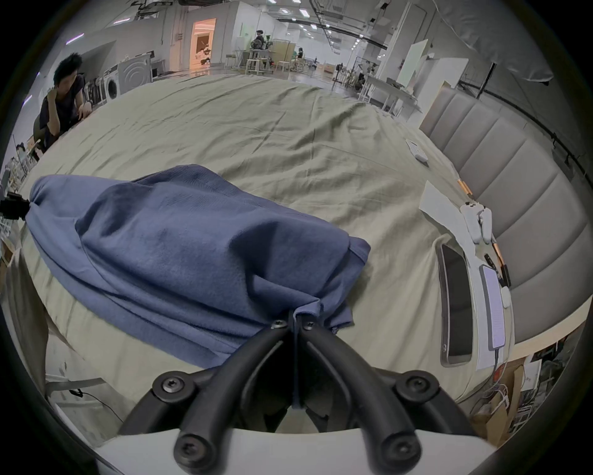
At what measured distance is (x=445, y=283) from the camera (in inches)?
6.30

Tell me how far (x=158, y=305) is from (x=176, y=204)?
0.087m

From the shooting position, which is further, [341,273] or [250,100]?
[250,100]

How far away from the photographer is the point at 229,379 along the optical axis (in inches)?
1.85

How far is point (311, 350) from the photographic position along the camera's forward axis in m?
0.070

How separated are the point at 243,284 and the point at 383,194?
218 mm

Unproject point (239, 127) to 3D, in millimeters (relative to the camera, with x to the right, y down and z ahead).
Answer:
(-96, -185, 248)

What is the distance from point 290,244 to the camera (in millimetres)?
123

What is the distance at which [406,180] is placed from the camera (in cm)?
27.6

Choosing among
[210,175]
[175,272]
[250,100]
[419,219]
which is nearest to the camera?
[175,272]

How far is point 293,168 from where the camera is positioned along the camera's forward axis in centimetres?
21.1

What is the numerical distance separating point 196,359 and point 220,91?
0.616 m

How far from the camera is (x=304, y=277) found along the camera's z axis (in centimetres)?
12.2

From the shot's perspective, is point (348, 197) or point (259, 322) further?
point (348, 197)

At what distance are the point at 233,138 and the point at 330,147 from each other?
156 millimetres

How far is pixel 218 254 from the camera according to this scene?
0.101m

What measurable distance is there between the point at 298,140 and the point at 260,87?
0.447 metres

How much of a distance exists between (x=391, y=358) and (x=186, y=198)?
227 millimetres

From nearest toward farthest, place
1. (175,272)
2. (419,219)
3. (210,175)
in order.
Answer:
1. (175,272)
2. (210,175)
3. (419,219)

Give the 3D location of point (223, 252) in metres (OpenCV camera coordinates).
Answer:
(-0.045, 0.009, 0.102)

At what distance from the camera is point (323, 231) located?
0.130 meters

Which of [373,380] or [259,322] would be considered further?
[259,322]

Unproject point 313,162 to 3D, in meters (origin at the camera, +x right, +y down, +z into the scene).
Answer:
(0.024, -0.104, 0.229)
